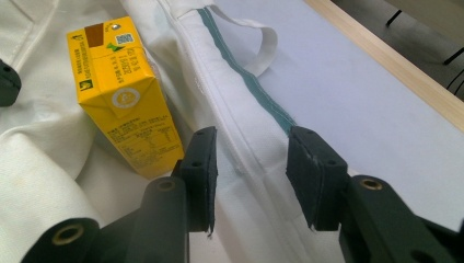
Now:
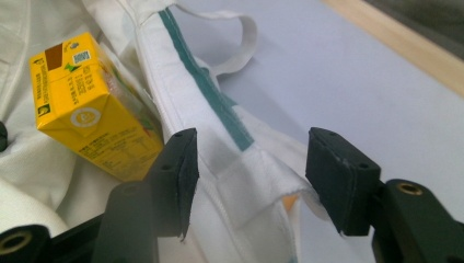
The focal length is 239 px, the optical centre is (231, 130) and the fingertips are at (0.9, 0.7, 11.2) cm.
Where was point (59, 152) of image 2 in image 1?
[85, 131]
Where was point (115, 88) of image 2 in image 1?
[156, 73]
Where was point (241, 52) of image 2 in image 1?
[258, 60]
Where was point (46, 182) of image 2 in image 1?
[66, 159]
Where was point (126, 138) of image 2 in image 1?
[153, 126]
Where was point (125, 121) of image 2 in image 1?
[159, 108]
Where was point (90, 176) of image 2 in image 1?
[100, 162]
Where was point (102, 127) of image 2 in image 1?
[136, 111]
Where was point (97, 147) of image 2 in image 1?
[125, 131]
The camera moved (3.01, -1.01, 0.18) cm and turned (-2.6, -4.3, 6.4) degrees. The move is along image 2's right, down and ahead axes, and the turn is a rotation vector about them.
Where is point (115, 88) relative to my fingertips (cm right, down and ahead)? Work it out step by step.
In image 1: (156, 73)
Lens distortion: small
Without the rotation = (156, 73) rotated by (2.6, 4.3, -6.4) degrees = (168, 70)
Parallax in x = 168 - 115 = 53 px
Pixels from centre = 168 - 231 = -63 px
Depth = (focal length × move right - pixels from centre × move ahead) / parallax = (239 × 3.01 - (-63) × 0.18) / 53 = (719.39 - (-11.34)) / 53 = 730.73 / 53 = 13.8 cm
Right of the camera = (x - centre x) × depth / focal length = (115 - 231) × 13.8 / 239 = -6.7 cm
Down from the camera = (y - centre y) × depth / focal length = (88 - 130) × 13.8 / 239 = -2.4 cm
Offset = (right, down, depth) - fingertips = (-6.7, -2.4, 13.8) - (0.9, 0.7, 11.2) = (-7.6, -3.1, 2.6) cm
Would the fingertips close on that exact spot? no
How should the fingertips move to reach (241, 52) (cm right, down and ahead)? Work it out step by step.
In image 1: (258, 60)
Lens distortion: small
Without the rotation = (258, 60) rotated by (2.6, 4.3, -6.4) degrees = (268, 44)
Parallax in x = 268 - 241 = 27 px
Pixels from centre = 268 - 231 = 37 px
Depth = (focal length × move right - pixels from centre × move ahead) / parallax = (239 × 3.01 - 37 × 0.18) / 27 = (719.39 - 6.66) / 27 = 712.73 / 27 = 26.4 cm
Right of the camera ≈ 1.1 cm
Down from the camera ≈ -8.8 cm
Offset = (right, down, depth) - fingertips = (1.1, -8.8, 26.4) - (0.9, 0.7, 11.2) = (0.2, -9.5, 15.2) cm
Would the fingertips close on that exact spot? no
